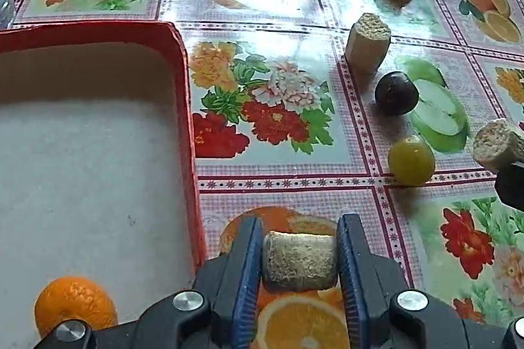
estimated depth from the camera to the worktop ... 7.7 inches.
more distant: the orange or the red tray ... The red tray.
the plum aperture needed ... 1.1 inches.
